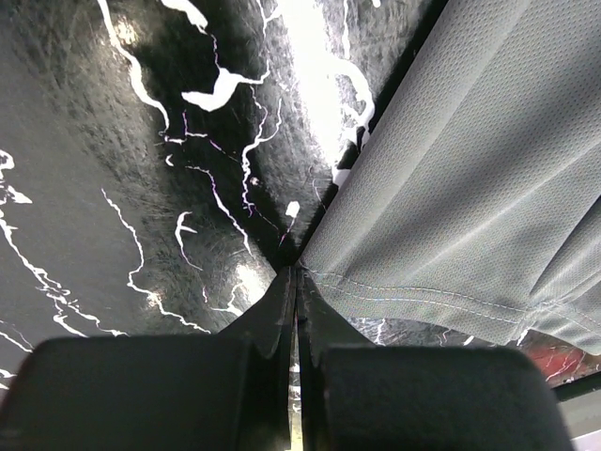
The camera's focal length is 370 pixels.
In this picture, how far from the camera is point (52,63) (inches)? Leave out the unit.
3.5
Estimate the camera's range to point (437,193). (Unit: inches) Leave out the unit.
5.4
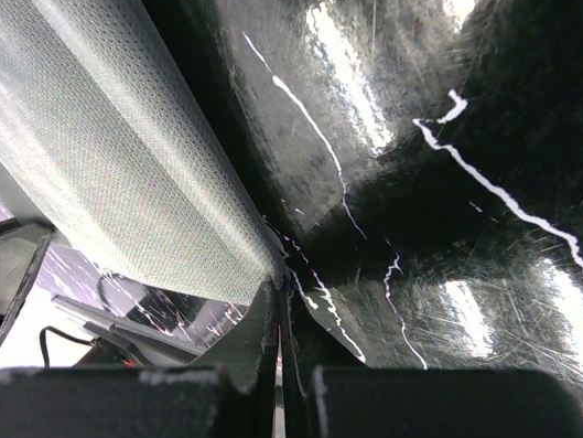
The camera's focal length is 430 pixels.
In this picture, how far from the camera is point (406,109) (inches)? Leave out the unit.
3.1
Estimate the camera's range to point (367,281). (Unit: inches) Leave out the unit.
4.7
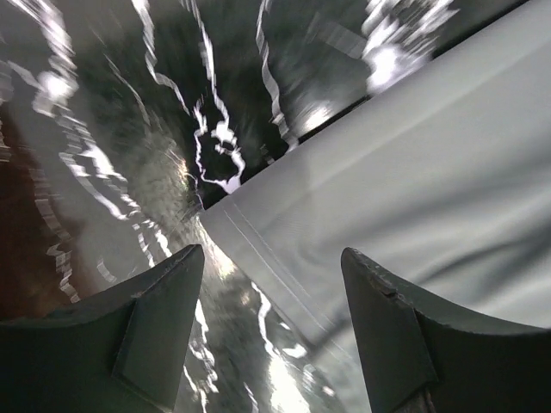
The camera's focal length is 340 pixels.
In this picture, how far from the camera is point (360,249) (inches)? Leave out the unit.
8.1
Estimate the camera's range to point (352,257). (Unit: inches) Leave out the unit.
5.2
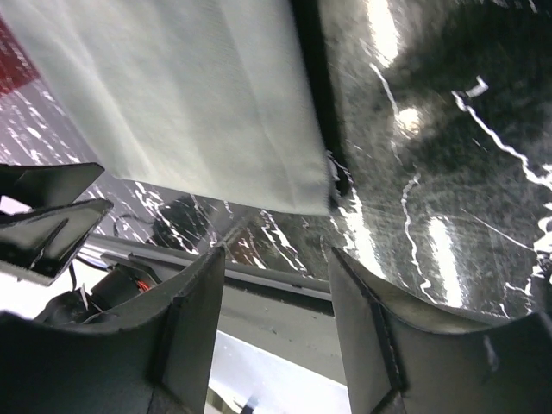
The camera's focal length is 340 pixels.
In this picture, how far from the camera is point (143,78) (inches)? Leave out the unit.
7.2
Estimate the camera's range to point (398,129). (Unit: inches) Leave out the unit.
5.4
